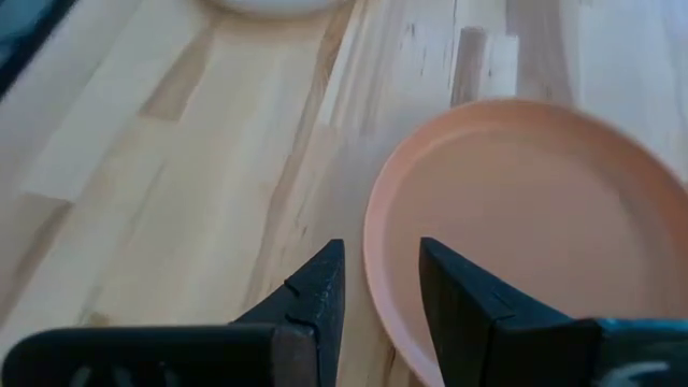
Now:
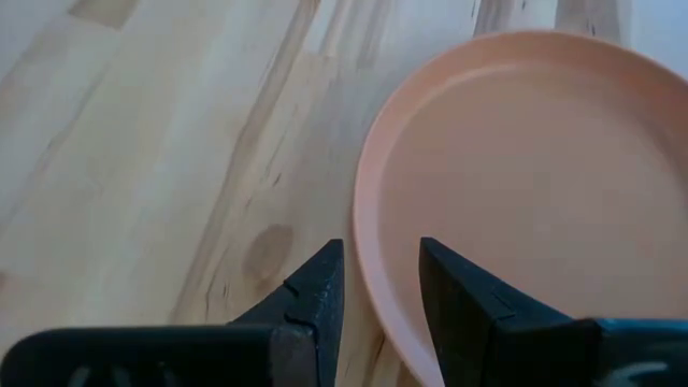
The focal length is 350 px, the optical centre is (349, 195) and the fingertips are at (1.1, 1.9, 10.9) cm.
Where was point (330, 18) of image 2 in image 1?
[336, 96]
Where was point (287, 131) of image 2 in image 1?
[309, 191]
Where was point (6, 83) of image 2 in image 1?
[98, 174]
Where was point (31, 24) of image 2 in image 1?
[112, 126]
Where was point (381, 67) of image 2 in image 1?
[378, 134]
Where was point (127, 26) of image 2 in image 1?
[183, 117]
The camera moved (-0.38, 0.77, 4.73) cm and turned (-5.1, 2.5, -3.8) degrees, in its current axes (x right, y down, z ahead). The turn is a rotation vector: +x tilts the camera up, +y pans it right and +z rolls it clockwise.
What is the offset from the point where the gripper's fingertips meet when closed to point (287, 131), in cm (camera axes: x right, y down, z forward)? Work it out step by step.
In image 1: (309, 191)
Lens distortion: small
With the camera's turn undone = (309, 191) rotated by (5.1, -2.5, 3.8) degrees = (295, 156)
Parallax in y = 156 - 131 = 25 px
Pixels from centre = 156 - 195 = -39 px
Depth = (focal length * move down - pixels from centre * move ahead) / parallax = (350 * 0.77 - (-39) * 4.73) / 25 = (269.5 - (-184.47)) / 25 = 453.97 / 25 = 18.2 cm
Right of the camera = (x - centre x) * depth / focal length = (287 - 349) * 18.2 / 350 = -3.2 cm
Down from the camera = (y - centre y) * depth / focal length = (131 - 195) * 18.2 / 350 = -3.3 cm
Offset = (right, down, depth) - fingertips = (-3.2, -3.3, 18.2) - (1.1, 1.9, 10.9) = (-4.3, -5.2, 7.3) cm
Between the fingers? no
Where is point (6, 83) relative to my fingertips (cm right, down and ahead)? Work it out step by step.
In image 1: (98, 174)
Lens distortion: small
With the camera's turn undone = (98, 174) rotated by (5.1, -2.5, 3.8) degrees = (74, 123)
Parallax in x = 74 - 6 = 68 px
Pixels from centre = 74 - 349 = -275 px
Depth = (focal length * move right - pixels from centre * move ahead) / parallax = (350 * (-0.38) - (-275) * 4.73) / 68 = (-133 - (-1300.75)) / 68 = 1167.75 / 68 = 17.2 cm
Right of the camera ~ -17.1 cm
Down from the camera ~ -5.6 cm
Offset = (right, down, depth) - fingertips = (-17.1, -5.6, 17.2) - (1.1, 1.9, 10.9) = (-18.2, -7.5, 6.3) cm
Between the fingers? no
